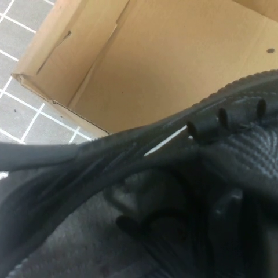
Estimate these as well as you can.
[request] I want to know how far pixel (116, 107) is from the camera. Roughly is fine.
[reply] approx. 371 mm
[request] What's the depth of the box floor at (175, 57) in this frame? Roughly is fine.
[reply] approx. 375 mm
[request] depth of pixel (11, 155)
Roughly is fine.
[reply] approx. 123 mm
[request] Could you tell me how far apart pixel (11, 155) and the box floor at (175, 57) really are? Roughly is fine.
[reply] approx. 281 mm
